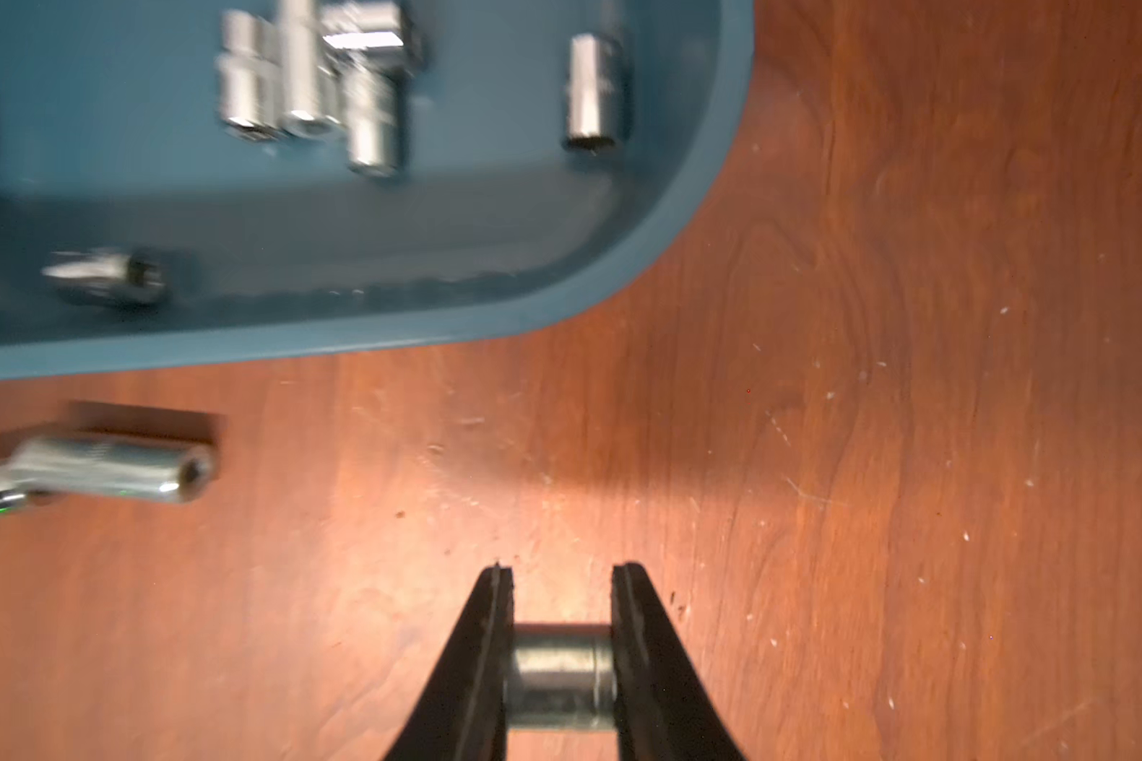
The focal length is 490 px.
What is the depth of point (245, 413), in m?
0.153
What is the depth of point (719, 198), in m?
0.148
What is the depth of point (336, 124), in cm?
14.1
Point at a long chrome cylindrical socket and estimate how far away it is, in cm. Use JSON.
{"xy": [248, 73], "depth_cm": 13.6}
